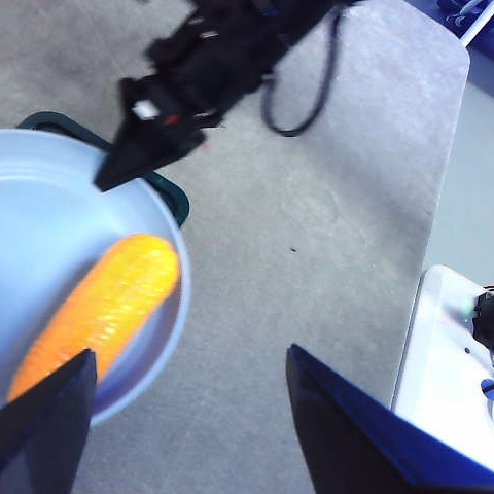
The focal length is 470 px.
**Question:** If the gripper moved a little to the left in this view, would it get closer to the corn?
**Answer:** yes

**Question:** Which direction, right or left, in the camera's frame, would you tell someone to slide the gripper so it sits level with the corn side to side?
**Answer:** left

